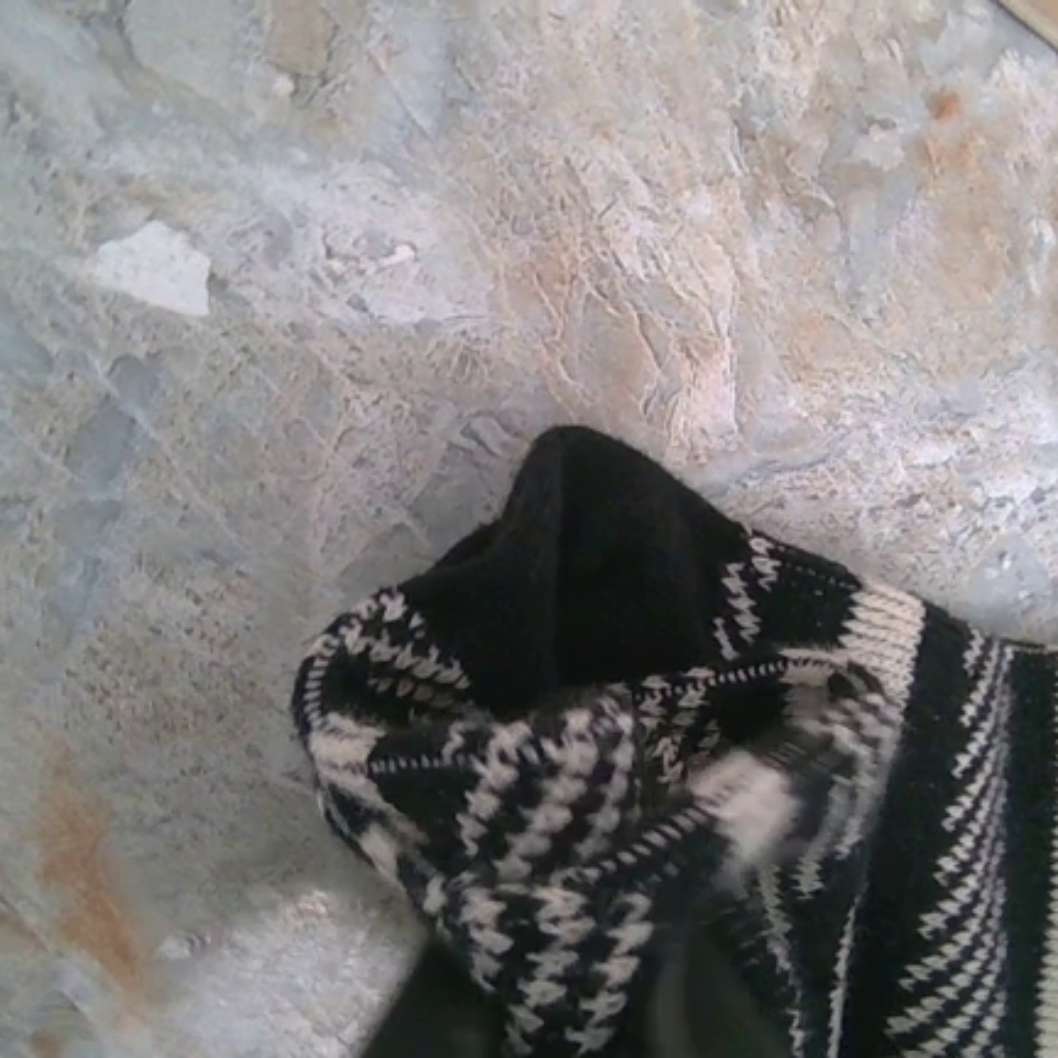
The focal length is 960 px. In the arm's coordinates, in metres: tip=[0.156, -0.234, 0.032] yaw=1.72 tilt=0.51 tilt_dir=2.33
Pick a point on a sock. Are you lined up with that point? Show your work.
Sock: pixel (1012, 882)
Spot straight below the gripper: (471, 816)
Error right in the picture ≈ 0.073 m
Error up in the picture ≈ -0.016 m
Picture right, in the arm's axes = (cos(yaw), sin(yaw)) = (cos(1.72), sin(1.72)) = (-0.149, 0.989)
Picture up, in the arm's axes = (-sin(yaw), cos(yaw)) = (-0.989, -0.149)
Move = error right · picture right + error up · picture up = 0.073 · (-0.149, 0.989) + (-0.016) · (-0.989, -0.149) = (0.005, 0.075) m
Goal = tip + move = (0.156, -0.234) + (0.005, 0.075) = (0.161, -0.159) m
Length of the move = √(0.005² + 0.075²) = 0.075 m
Lined up (within 0.02 m)? 0.075 ≥ 0.02, so no
